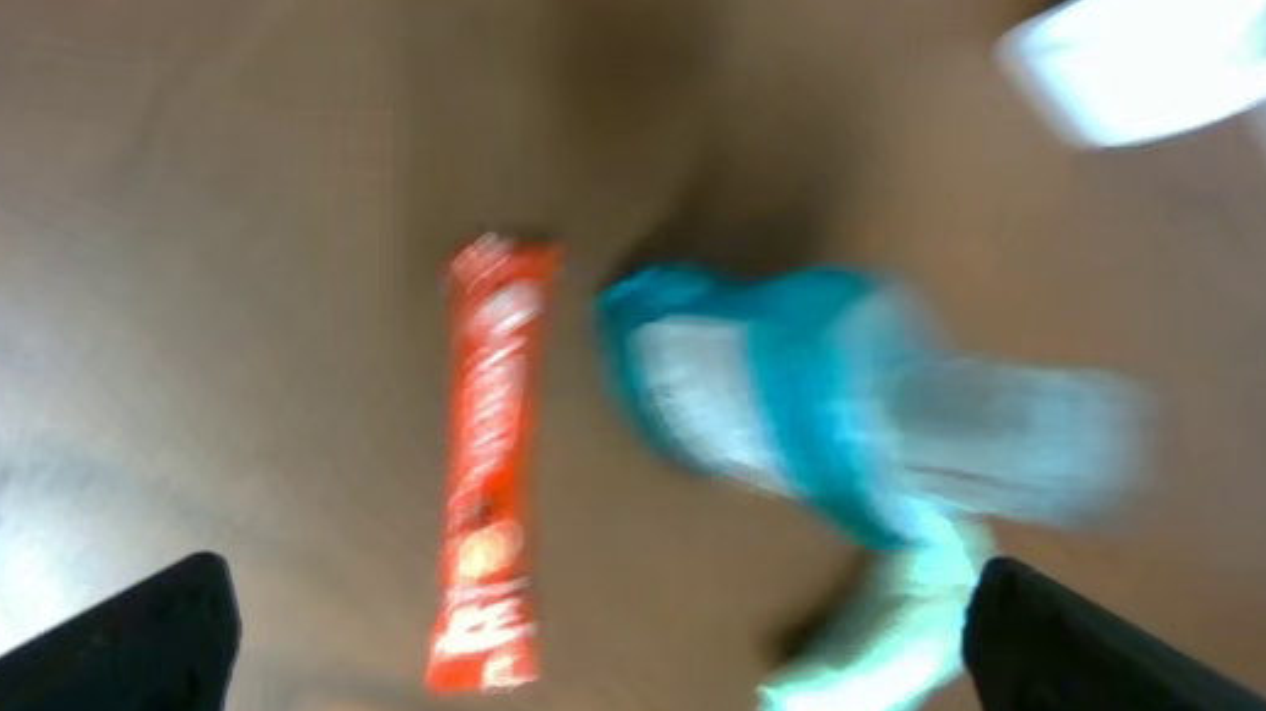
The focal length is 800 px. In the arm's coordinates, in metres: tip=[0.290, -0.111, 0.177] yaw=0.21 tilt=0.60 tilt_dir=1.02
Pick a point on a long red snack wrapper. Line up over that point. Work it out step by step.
Long red snack wrapper: at (502, 269)
Spot straight below the gripper: (353, 401)
Gap right in the image ≈ 0.050 m
Gap up in the image ≈ 0.044 m
Image right, in the arm's axes = (cos(yaw), sin(yaw)) = (cos(0.21), sin(0.21)) = (0.978, 0.208)
Image up, in the arm's axes = (-sin(yaw), cos(yaw)) = (-0.208, 0.978)
Move = gap right * image right + gap up * image up = 0.050 * (0.978, 0.208) + 0.044 * (-0.208, 0.978) = (0.040, 0.053) m
New position = tip + move = (0.290, -0.111) + (0.040, 0.053) = (0.330, -0.058) m
Length of the move = sqrt(0.040^2 + 0.053^2) = 0.066 m
Already lined up (within 0.02 m)? 0.066 >= 0.02, so no
